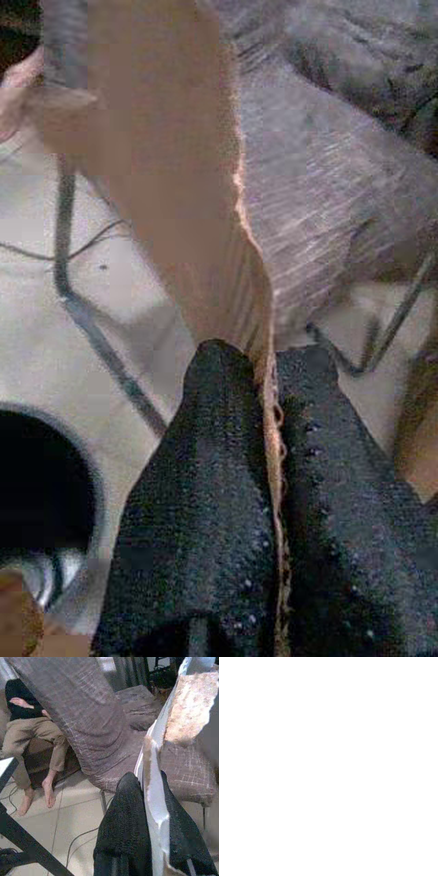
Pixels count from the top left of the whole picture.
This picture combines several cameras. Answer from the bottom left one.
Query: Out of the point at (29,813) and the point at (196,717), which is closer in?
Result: point at (196,717)
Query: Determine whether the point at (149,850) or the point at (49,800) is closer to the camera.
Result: point at (149,850)
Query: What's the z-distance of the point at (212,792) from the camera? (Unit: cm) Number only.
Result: 55.5
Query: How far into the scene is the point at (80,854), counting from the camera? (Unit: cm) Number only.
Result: 96.9
